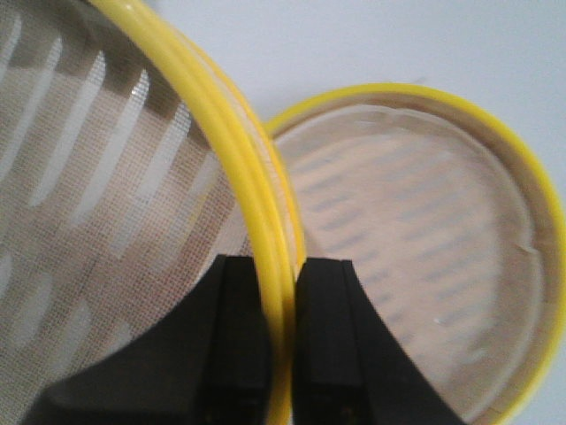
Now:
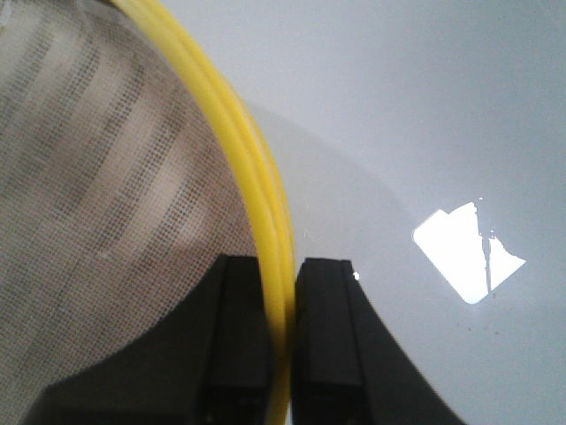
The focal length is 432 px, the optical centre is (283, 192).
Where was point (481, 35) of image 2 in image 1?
out of view
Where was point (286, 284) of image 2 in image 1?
moved
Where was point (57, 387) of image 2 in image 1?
on the gripper
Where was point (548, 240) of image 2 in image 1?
out of view
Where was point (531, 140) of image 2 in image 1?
out of view
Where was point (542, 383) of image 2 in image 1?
out of view
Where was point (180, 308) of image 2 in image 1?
on the gripper
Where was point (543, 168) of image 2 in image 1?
out of view
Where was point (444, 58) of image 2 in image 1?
out of view
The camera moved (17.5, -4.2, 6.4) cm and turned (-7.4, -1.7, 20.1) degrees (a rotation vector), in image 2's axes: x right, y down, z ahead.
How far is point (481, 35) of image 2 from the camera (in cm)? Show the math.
Same point in image 1: out of view, so can't triangulate
Depth by eye ≈ 24.3 cm
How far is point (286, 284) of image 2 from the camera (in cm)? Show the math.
Same point in image 1: it moved, so can't triangulate
Depth by eye ≈ 9.6 cm
